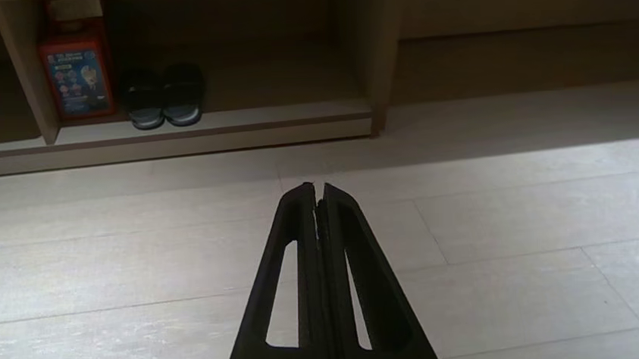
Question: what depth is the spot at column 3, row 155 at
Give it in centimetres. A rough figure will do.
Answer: I'd say 110 cm.

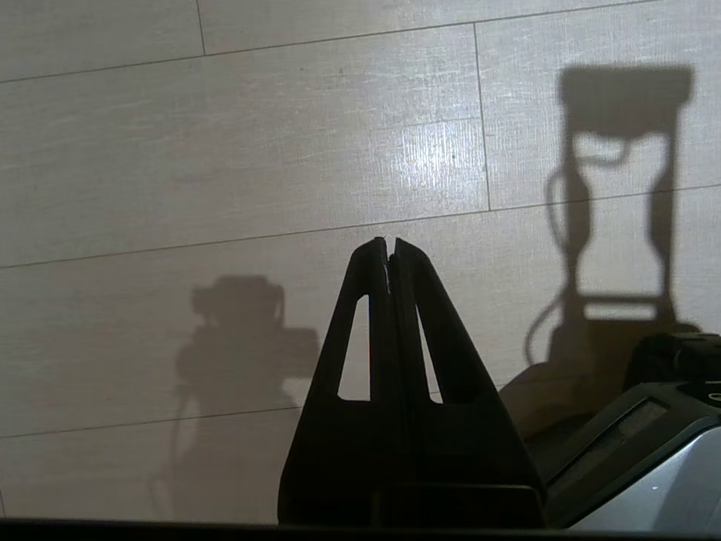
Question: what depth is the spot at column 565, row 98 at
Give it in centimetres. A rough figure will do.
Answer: I'd say 52 cm.

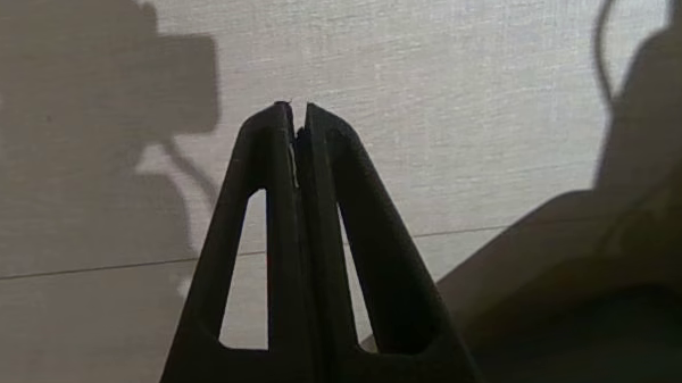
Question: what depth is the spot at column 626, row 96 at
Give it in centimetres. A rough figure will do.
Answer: I'd say 47 cm.

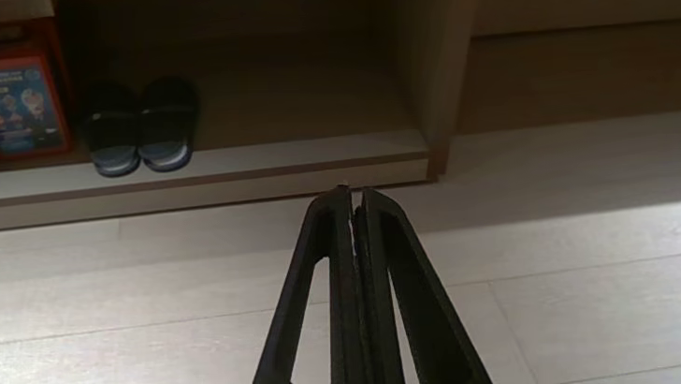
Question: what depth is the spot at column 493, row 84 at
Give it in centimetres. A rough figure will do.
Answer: I'd say 143 cm.

